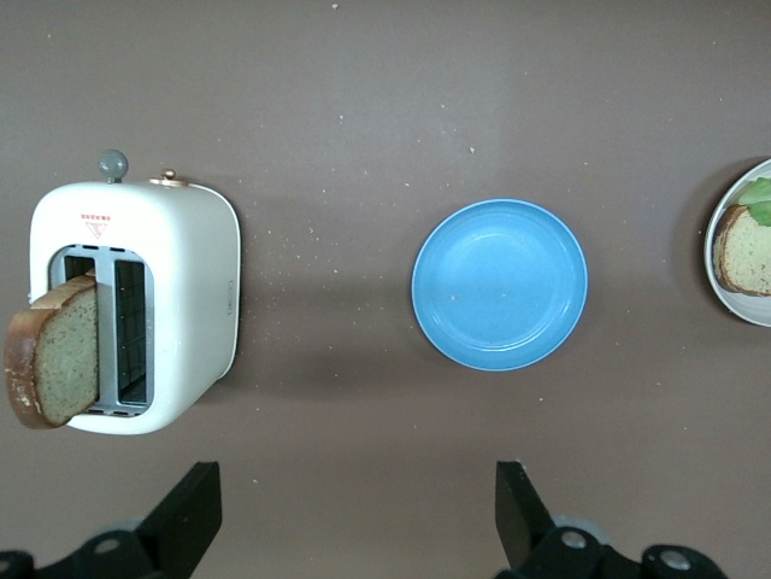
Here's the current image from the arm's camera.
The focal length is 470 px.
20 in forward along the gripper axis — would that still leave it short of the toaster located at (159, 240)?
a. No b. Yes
a
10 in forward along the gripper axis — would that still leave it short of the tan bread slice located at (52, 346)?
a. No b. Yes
a
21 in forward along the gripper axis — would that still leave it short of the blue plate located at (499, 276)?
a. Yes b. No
b
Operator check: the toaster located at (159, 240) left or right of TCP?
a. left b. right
a
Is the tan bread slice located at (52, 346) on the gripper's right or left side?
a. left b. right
a
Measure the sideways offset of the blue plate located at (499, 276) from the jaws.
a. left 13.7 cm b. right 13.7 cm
b
